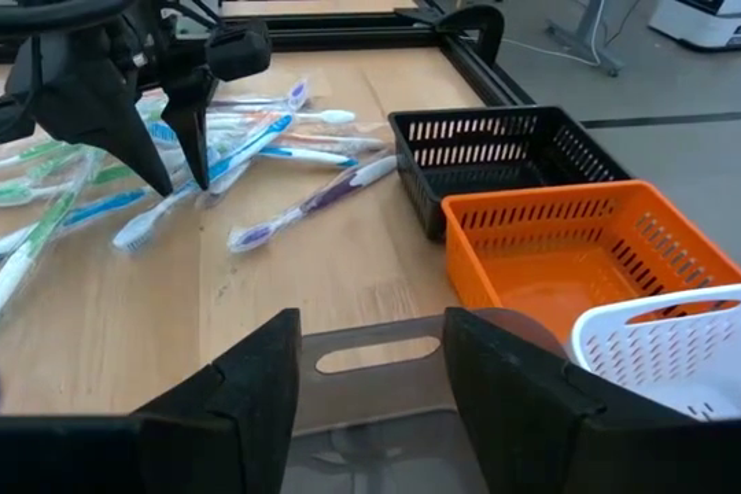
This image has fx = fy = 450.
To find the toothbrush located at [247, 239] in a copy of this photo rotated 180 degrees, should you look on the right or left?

right

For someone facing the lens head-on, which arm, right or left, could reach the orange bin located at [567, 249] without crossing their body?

left

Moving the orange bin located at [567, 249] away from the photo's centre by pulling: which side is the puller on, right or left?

right

